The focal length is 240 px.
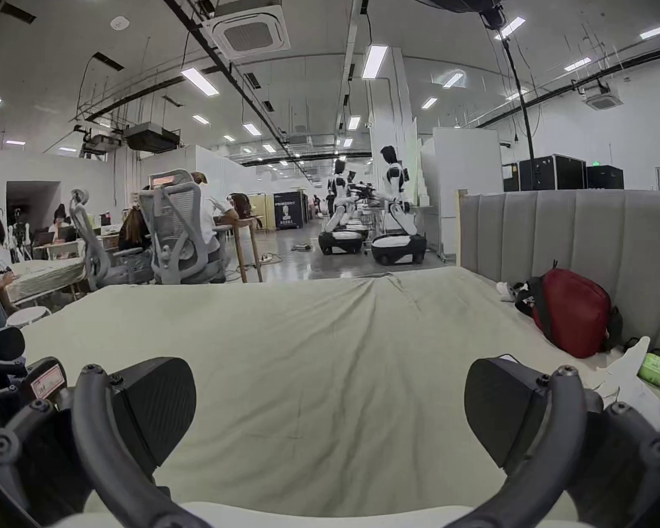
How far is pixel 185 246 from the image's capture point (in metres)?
1.37

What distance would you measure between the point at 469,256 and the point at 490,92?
804.9 centimetres

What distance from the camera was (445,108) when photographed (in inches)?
226.23

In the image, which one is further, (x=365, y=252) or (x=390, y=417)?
(x=365, y=252)

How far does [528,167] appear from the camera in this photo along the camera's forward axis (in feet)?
9.58

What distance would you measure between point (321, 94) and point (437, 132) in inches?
214.13

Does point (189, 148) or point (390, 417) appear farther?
point (189, 148)

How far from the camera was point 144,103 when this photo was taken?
473.0 cm

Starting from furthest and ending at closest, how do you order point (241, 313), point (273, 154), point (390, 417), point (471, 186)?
point (273, 154)
point (471, 186)
point (241, 313)
point (390, 417)

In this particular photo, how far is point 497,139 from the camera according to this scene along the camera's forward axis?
2443 mm

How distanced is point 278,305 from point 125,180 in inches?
312.51

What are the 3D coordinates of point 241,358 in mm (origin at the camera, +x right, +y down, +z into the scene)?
(-204, 222, 514)

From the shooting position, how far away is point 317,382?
43.7cm

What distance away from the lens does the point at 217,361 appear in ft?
1.63

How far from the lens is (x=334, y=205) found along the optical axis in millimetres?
3834

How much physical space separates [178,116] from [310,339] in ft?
27.27

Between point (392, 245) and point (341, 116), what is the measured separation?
19.639 feet

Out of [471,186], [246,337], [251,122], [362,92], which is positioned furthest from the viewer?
[251,122]

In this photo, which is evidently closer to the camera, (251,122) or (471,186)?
(471,186)

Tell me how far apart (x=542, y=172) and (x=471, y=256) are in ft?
11.36

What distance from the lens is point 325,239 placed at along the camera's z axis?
12.567 ft

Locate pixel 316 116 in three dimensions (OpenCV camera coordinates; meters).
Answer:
(-0.474, -4.864, 7.052)

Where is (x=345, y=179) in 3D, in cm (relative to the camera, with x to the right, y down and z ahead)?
(26.1, -137.6, 378.6)
